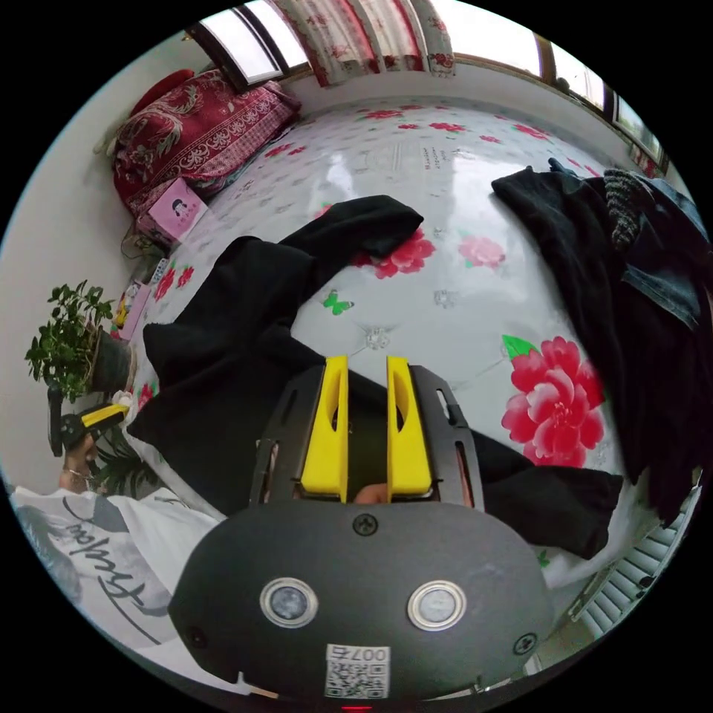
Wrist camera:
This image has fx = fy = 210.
Depth check: which is nearer the camera, the spot at pixel x=278, y=186 or the spot at pixel x=228, y=330?
The spot at pixel x=228, y=330.
Is the spot at pixel x=409, y=182 or is the spot at pixel x=477, y=382 the farther one from the camera?
The spot at pixel x=409, y=182.
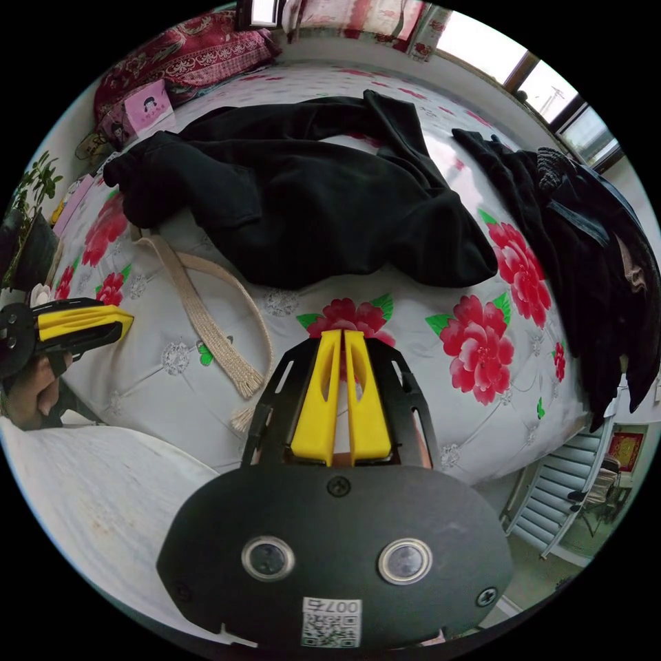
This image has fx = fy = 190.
Depth check: which is nearer the camera, the spot at pixel x=171, y=316 or the spot at pixel x=448, y=186?
The spot at pixel x=171, y=316.
Is the spot at pixel x=472, y=312 or is the spot at pixel x=243, y=404 the farther one from the camera?
The spot at pixel x=472, y=312.
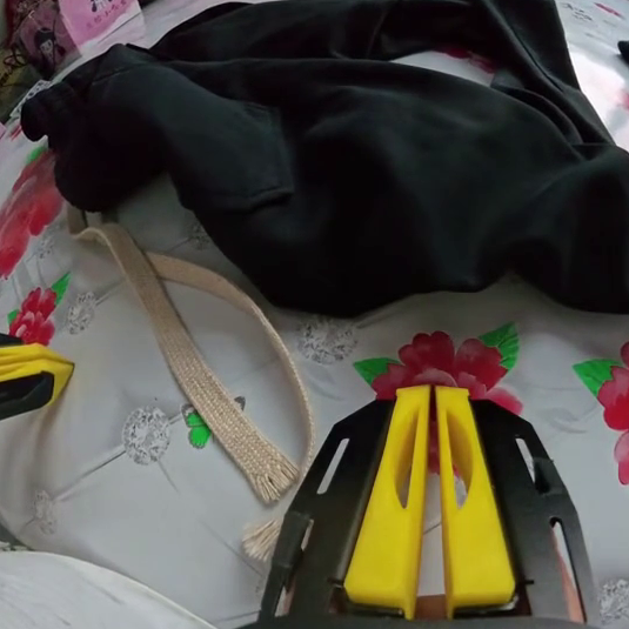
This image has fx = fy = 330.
Depth check: which is nearer the camera, the spot at pixel x=532, y=251 or the spot at pixel x=286, y=158?
The spot at pixel x=532, y=251.
Is the spot at pixel x=440, y=192 or is the spot at pixel x=273, y=216 the farther one from the camera?
The spot at pixel x=273, y=216.
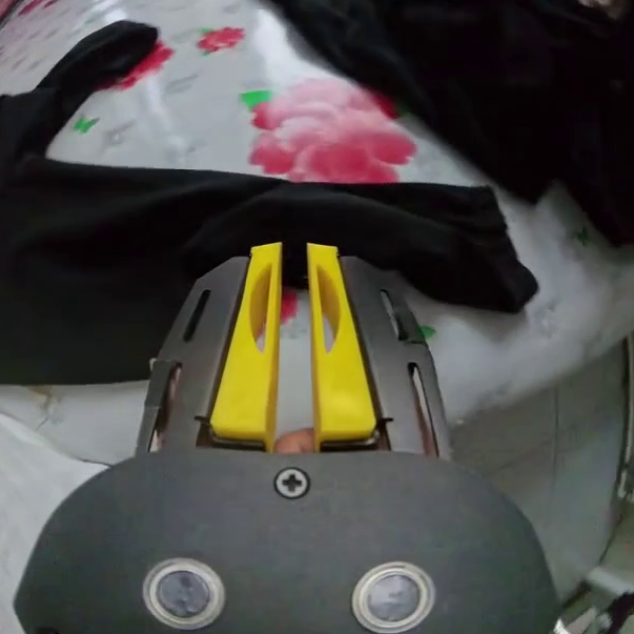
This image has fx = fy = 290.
Depth check: which is nearer the camera, the spot at pixel x=82, y=216 or the spot at pixel x=190, y=24?
The spot at pixel x=82, y=216.
